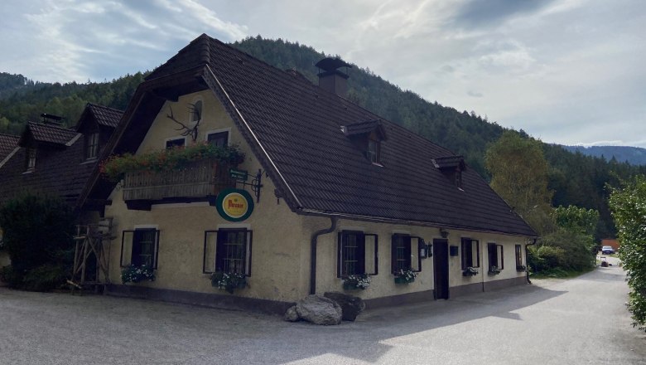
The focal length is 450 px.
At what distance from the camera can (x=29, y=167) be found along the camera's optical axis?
22000 millimetres

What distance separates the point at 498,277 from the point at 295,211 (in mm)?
15552

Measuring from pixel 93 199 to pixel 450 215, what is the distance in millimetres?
13204

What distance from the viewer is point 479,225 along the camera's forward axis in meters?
19.0

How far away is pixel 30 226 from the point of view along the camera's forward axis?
623 inches

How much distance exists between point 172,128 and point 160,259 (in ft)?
14.2

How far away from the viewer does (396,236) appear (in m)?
14.4

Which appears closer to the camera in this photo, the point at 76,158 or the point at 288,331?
the point at 288,331

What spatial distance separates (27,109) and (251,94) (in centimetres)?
7408

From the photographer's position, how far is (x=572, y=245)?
1369 inches

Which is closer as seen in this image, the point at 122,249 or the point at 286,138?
the point at 286,138

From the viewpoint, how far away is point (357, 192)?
1309cm

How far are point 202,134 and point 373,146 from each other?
618 cm

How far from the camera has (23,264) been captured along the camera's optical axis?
1608 centimetres

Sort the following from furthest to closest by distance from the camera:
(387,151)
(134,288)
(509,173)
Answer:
(509,173) → (387,151) → (134,288)

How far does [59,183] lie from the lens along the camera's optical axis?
61.7 ft

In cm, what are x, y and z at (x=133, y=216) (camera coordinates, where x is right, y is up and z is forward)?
(-655, -119, 1555)

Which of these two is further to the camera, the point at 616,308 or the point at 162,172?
the point at 616,308

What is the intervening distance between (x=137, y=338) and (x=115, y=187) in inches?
368

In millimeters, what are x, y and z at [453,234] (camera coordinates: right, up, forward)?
(5212, -2068, 17938)

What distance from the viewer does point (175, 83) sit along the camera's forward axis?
13312 millimetres

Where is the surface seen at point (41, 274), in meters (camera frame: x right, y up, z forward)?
(-9.76, -3.18, 15.58)

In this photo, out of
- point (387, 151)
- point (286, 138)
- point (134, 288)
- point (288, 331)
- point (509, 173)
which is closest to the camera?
point (288, 331)
